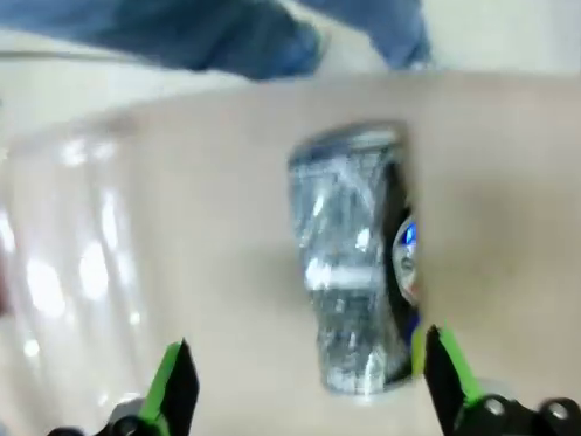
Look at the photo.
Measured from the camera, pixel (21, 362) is 34.8 centimetres away.
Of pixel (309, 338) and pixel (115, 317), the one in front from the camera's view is pixel (309, 338).
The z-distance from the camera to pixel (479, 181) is 19.4 centimetres.
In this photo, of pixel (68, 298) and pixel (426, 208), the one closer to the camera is pixel (426, 208).
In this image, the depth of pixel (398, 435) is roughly 22.6 centimetres.
